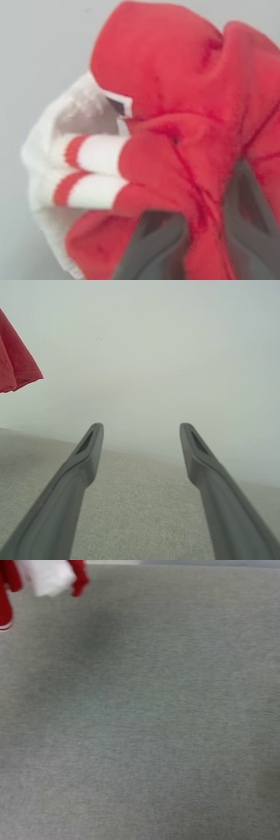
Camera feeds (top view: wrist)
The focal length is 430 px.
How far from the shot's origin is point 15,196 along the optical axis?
0.617m

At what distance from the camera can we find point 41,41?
0.472m

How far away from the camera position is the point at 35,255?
0.726 meters

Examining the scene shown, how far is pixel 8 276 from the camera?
74.6 centimetres
